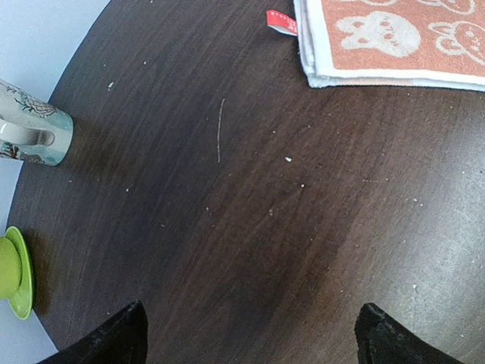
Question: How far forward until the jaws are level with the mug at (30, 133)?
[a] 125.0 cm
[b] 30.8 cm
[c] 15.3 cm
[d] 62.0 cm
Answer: [c] 15.3 cm

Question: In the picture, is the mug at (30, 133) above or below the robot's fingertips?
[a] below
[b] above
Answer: [b] above

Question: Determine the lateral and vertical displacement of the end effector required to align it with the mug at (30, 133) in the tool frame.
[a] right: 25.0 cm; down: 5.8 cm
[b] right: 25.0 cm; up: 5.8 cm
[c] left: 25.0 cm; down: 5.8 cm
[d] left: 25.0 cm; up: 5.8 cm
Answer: [d] left: 25.0 cm; up: 5.8 cm

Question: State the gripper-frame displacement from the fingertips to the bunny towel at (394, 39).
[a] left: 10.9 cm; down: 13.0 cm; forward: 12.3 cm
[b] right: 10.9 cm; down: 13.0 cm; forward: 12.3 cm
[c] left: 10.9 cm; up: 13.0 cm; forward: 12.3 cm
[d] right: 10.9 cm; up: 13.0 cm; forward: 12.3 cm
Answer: [d] right: 10.9 cm; up: 13.0 cm; forward: 12.3 cm

